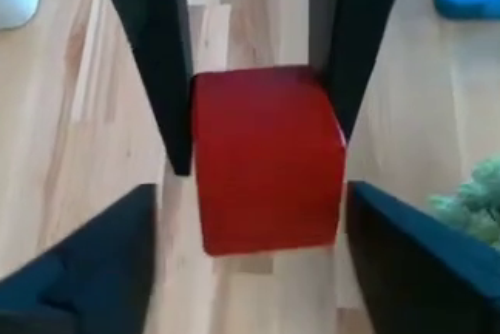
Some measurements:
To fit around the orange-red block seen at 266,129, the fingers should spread 3.0 cm.
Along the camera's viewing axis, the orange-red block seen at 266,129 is 10.1 cm out.
